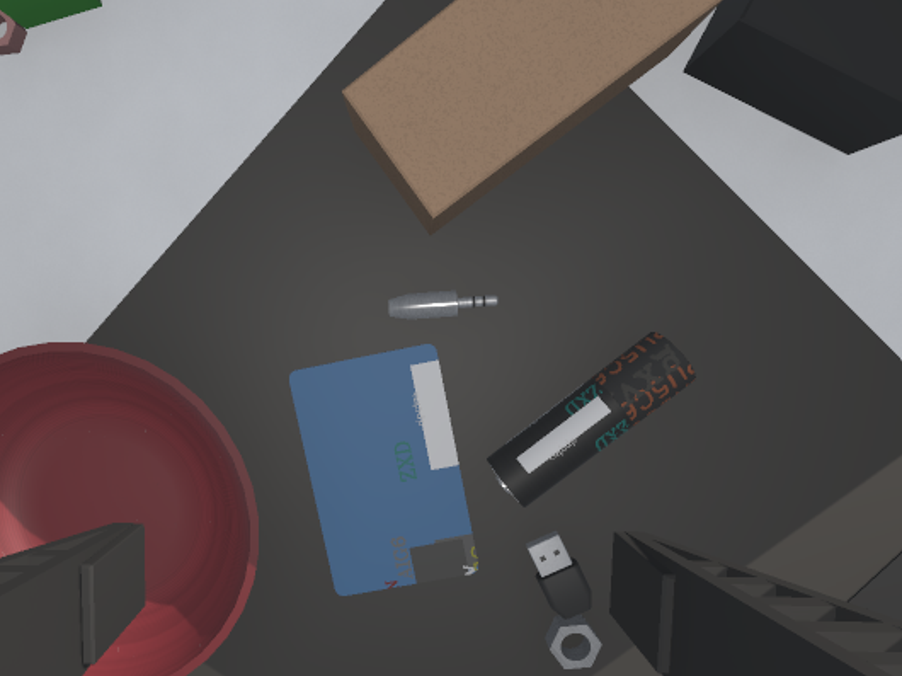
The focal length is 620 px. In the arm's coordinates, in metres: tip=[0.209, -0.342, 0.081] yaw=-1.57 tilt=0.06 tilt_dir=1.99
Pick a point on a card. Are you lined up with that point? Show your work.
Card: pixel (385, 470)
Spot straight below the gripper: (394, 463)
Offset right in the picture ≈ -0.003 m
Offset up in the picture ≈ -0.003 m
Picture right, in the arm's axes = (cos(yaw), sin(yaw)) = (cos(-1.57), sin(-1.57)) = (0.001, -1.000)
Picture up, in the arm's axes = (-sin(yaw), cos(yaw)) = (1.000, 0.001)
Move = offset right × picture right + offset up × picture up = -0.003 × (0.001, -1.000) + (-0.003) × (1.000, 0.001) = (-0.003, 0.003) m
Target = tip + move = (0.209, -0.342) + (-0.003, 0.003) = (0.206, -0.339) m
Distance to move = √((-0.003)² + 0.003²) = 0.004 m
Lined up (within 0.02 m)? 0.004 < 0.02, so yes
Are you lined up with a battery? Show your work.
Battery: pixel (591, 418)
Spot straight below the gripper: (394, 463)
Offset right in the picture ≈ 0.063 m
Offset up in the picture ≈ 0.022 m
Picture right, in the arm's axes = (cos(yaw), sin(yaw)) = (cos(-1.57), sin(-1.57)) = (0.001, -1.000)
Picture up, in the arm's axes = (-sin(yaw), cos(yaw)) = (1.000, 0.001)
Move = offset right × picture right + offset up × picture up = 0.063 × (0.001, -1.000) + 0.022 × (1.000, 0.001) = (0.022, -0.063) m
Target = tip + move = (0.209, -0.342) + (0.022, -0.063) = (0.231, -0.405) m
Distance to move = √(0.022² + (-0.063)²) = 0.067 m
Lined up (within 0.02 m)? 0.067 ≥ 0.02, so no
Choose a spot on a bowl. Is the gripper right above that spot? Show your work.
Bowl: pixel (80, 470)
Spot straight below the gripper: (394, 463)
Offset right in the picture ≈ -0.115 m
Offset up in the picture ≈ -0.006 m
Picture right, in the arm's axes = (cos(yaw), sin(yaw)) = (cos(-1.57), sin(-1.57)) = (0.001, -1.000)
Picture up, in the arm's axes = (-sin(yaw), cos(yaw)) = (1.000, 0.001)
Move = offset right × picture right + offset up × picture up = -0.115 × (0.001, -1.000) + (-0.006) × (1.000, 0.001) = (-0.006, 0.115) m
Target = tip + move = (0.209, -0.342) + (-0.006, 0.115) = (0.203, -0.227) m
Distance to move = √((-0.006)² + 0.115²) = 0.115 m
Lined up (within 0.02 m)? 0.115 ≥ 0.02, so no
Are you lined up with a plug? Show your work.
Plug: pixel (434, 303)
Spot straight below the gripper: (394, 463)
Offset right in the picture ≈ 0.012 m
Offset up in the picture ≈ 0.057 m
Picture right, in the arm's axes = (cos(yaw), sin(yaw)) = (cos(-1.57), sin(-1.57)) = (0.001, -1.000)
Picture up, in the arm's axes = (-sin(yaw), cos(yaw)) = (1.000, 0.001)
Move = offset right × picture right + offset up × picture up = 0.012 × (0.001, -1.000) + 0.057 × (1.000, 0.001) = (0.057, -0.012) m
Target = tip + move = (0.209, -0.342) + (0.057, -0.012) = (0.266, -0.354) m
Distance to move = √(0.057² + (-0.012)²) = 0.058 m
Lined up (within 0.02 m)? 0.058 ≥ 0.02, so no
